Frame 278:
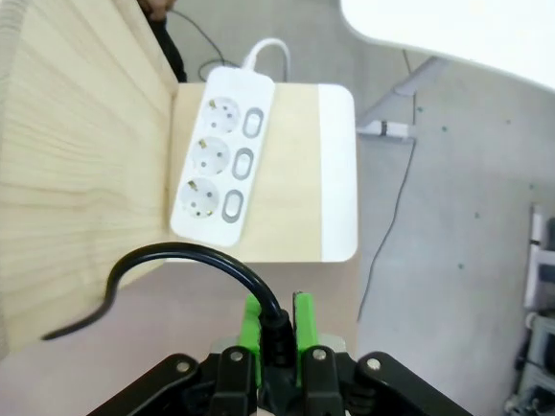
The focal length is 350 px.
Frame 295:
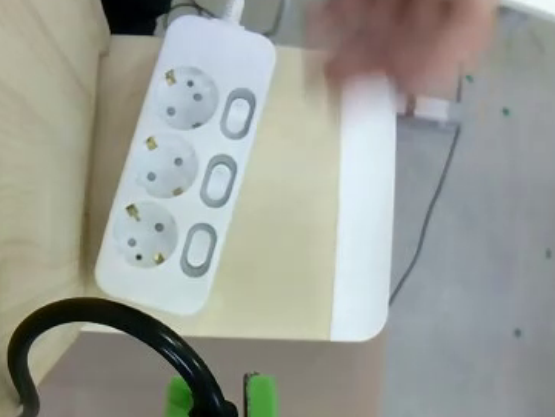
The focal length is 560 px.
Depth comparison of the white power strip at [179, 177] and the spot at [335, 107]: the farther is the spot at [335, 107].
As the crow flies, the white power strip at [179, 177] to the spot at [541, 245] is 141.1 cm.
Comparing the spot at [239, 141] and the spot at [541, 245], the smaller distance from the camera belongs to the spot at [239, 141].
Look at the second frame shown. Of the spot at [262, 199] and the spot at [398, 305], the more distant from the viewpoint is the spot at [398, 305].
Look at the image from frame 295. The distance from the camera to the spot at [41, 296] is 22.4 cm.
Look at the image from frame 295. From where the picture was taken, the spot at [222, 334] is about 35.8 cm away.
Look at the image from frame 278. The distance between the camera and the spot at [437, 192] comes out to 138.0 cm.
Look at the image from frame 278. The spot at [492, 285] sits 139.4 cm from the camera.
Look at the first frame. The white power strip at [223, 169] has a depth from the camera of 32.8 cm.
